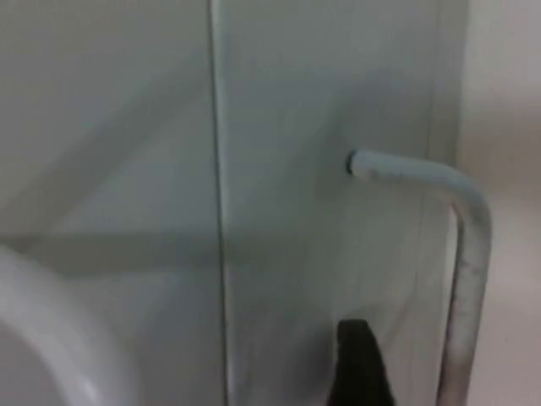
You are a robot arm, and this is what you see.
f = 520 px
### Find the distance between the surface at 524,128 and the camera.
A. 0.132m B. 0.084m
A

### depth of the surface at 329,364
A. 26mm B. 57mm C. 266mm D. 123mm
D

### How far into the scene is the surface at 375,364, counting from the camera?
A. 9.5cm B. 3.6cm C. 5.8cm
A

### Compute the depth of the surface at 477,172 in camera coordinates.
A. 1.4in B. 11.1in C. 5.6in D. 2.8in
C

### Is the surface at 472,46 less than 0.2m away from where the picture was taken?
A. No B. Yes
B

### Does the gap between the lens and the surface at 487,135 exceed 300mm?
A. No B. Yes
A

